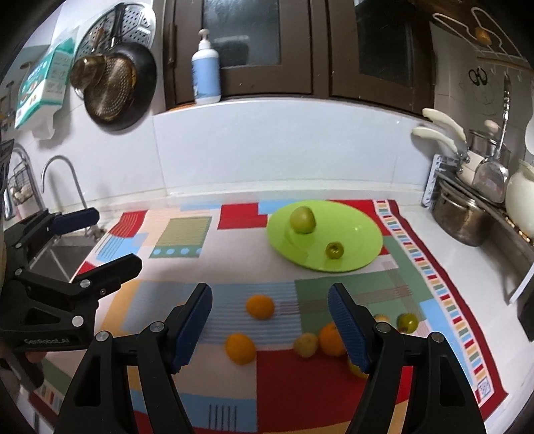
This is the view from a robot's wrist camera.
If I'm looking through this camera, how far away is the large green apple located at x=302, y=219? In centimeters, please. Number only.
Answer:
37.0
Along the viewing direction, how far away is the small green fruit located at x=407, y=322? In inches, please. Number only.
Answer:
7.9
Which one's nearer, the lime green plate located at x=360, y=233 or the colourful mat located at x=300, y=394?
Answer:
colourful mat
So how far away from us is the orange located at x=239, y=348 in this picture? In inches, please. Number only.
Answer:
7.4
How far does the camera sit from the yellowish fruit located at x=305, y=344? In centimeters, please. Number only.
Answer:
19.2
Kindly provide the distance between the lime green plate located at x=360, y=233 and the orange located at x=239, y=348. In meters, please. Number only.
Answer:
0.303
